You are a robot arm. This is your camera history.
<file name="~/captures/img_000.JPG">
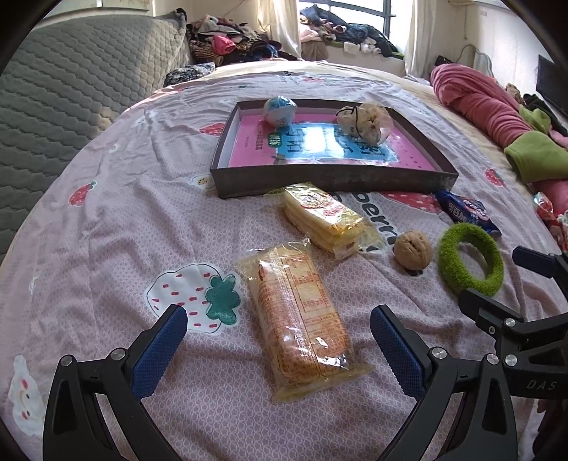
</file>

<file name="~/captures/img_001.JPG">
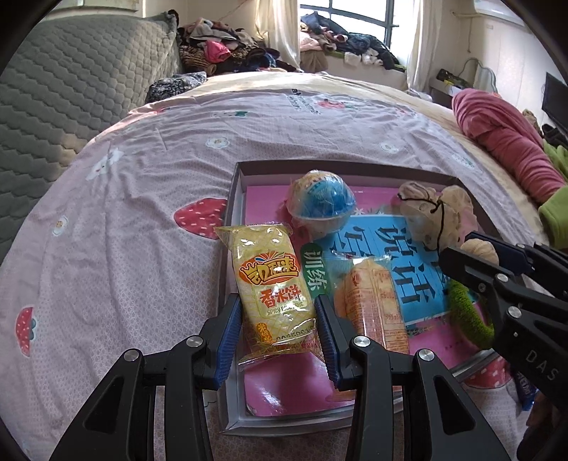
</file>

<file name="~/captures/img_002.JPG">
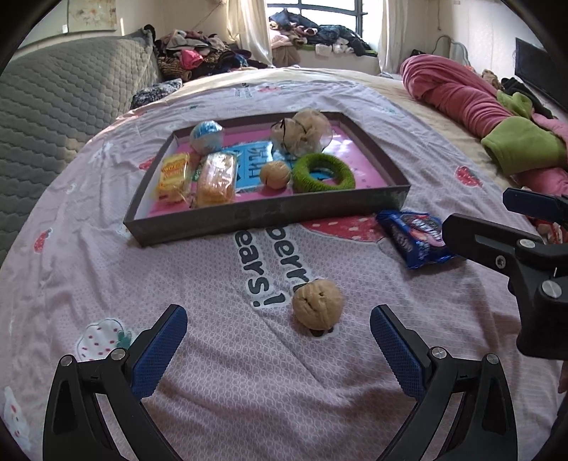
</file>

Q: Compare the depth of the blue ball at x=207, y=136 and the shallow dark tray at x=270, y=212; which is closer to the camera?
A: shallow dark tray
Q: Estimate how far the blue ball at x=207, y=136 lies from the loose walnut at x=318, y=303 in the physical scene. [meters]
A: 0.25
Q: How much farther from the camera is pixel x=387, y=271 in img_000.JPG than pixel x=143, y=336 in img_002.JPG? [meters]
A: 0.08
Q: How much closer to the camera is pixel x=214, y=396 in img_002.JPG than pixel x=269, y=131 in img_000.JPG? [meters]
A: 0.20
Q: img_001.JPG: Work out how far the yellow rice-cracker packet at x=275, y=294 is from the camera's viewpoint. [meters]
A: 0.11
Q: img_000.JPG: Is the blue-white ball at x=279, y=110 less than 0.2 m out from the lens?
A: No.
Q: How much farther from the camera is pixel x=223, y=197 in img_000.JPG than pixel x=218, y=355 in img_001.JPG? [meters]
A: 0.15
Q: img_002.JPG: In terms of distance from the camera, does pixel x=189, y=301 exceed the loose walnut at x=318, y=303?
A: Yes.
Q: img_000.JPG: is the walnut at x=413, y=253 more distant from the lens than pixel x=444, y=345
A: Yes.
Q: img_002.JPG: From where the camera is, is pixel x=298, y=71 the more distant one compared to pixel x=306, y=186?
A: Yes.
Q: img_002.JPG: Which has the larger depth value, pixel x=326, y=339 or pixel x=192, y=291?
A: pixel x=192, y=291
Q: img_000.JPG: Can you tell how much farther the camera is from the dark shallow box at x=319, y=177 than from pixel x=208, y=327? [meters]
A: 0.08
